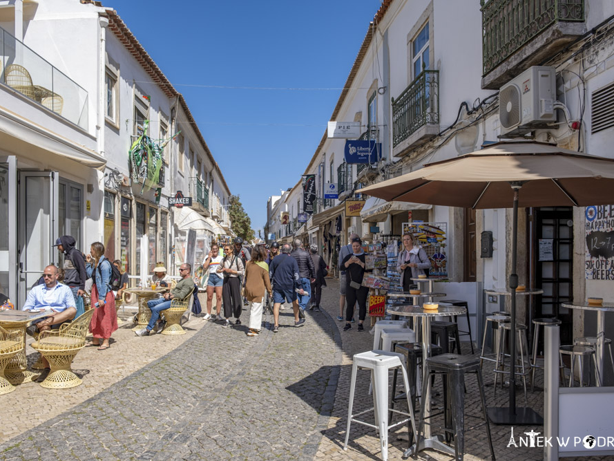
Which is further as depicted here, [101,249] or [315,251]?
[315,251]

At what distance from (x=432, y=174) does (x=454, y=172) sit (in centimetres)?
19

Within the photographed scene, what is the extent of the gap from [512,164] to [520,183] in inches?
27.5

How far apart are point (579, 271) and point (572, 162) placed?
8.40ft

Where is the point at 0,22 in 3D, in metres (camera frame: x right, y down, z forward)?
(-6.44, -4.37, 10.89)

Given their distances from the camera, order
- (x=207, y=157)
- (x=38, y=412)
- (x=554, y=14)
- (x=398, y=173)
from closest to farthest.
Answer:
(x=38, y=412)
(x=554, y=14)
(x=398, y=173)
(x=207, y=157)

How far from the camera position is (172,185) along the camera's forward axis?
1932 cm

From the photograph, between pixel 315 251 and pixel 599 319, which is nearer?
pixel 599 319

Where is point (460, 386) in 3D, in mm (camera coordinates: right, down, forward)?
(1058, 1077, 3584)

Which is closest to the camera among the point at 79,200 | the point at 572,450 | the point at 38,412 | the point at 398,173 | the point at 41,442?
the point at 572,450

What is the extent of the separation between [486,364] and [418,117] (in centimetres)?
589

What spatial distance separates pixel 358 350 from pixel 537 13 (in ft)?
16.4

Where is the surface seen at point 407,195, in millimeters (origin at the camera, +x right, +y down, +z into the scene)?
(1026, -352, 5287)

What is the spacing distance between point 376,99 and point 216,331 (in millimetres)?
9239

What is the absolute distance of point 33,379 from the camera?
5970 millimetres

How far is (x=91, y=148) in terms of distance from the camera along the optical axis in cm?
1187

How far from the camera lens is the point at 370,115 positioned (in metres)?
17.2

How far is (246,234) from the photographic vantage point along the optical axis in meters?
52.8

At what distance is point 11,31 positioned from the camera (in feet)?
35.6

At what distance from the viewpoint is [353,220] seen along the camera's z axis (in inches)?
844

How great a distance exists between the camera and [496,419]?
176 inches

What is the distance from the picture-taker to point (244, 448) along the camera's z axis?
159 inches

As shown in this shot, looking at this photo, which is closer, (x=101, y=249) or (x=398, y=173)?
(x=101, y=249)
